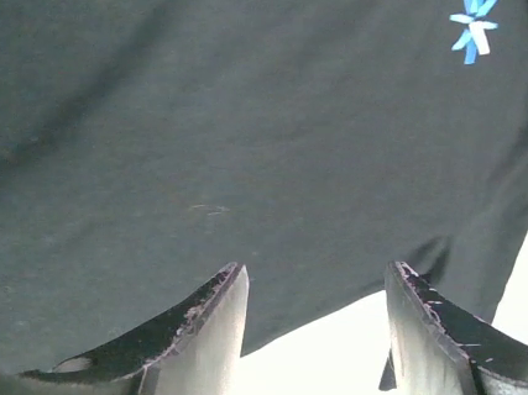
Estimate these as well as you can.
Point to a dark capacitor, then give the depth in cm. I'd need a view that shows the dark capacitor, and this one doesn't.
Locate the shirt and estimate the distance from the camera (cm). (230, 101), 20.7 centimeters
